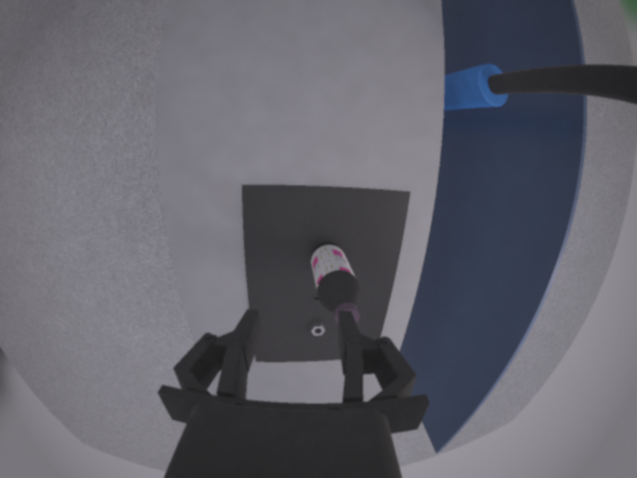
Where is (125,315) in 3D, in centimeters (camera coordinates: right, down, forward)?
(-126.9, 50.2, 130.1)

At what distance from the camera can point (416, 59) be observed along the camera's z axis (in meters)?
0.351

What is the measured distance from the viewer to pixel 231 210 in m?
0.417

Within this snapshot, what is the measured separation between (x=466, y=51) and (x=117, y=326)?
2377 millimetres

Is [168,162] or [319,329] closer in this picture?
[168,162]

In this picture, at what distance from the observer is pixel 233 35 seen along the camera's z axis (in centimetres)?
30.5

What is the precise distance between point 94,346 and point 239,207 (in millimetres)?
2146

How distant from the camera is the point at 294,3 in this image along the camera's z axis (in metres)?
0.294

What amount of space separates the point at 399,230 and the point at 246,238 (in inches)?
11.07

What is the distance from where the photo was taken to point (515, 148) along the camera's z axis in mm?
502

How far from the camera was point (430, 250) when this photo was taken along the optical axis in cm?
97.8

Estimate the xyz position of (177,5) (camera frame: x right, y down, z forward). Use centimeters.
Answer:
(-24.4, -40.4, 26.1)

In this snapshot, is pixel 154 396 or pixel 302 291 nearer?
pixel 302 291

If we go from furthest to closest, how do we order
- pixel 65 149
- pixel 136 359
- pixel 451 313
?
pixel 136 359 > pixel 65 149 > pixel 451 313

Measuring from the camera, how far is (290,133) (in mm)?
382

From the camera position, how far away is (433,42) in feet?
1.109

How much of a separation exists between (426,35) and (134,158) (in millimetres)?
1279
